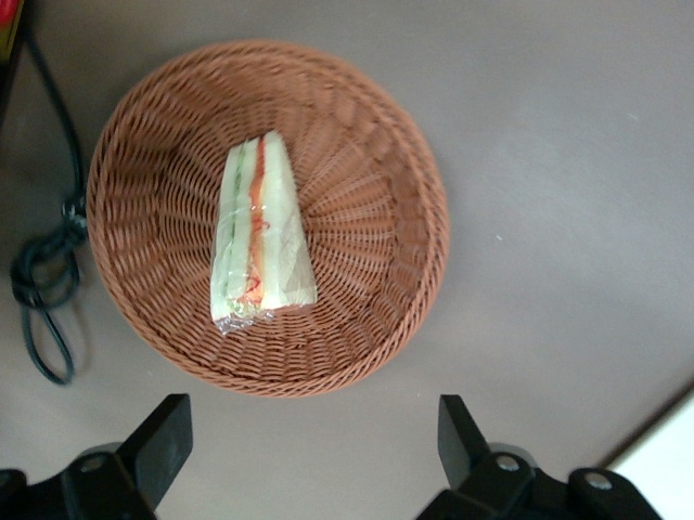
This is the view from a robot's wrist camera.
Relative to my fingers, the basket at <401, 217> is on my right.
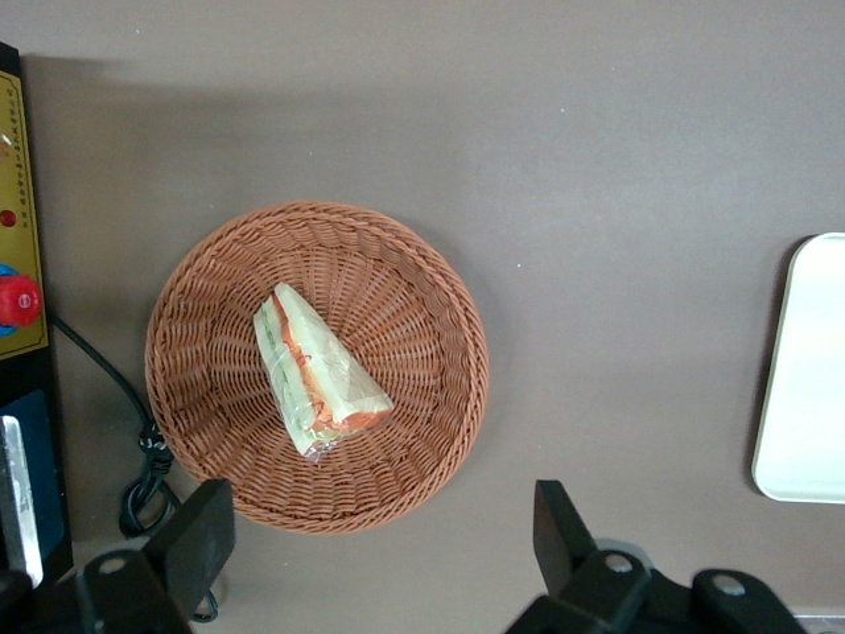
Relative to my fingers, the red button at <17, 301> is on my left.
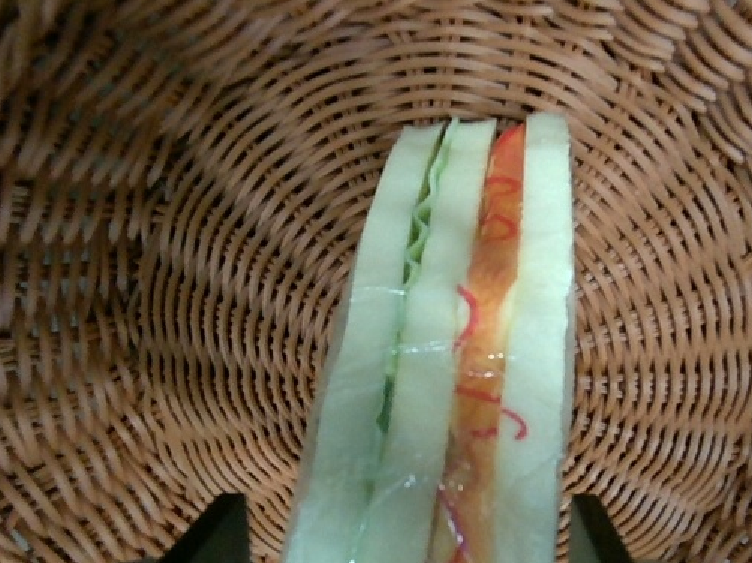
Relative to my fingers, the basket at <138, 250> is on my left.
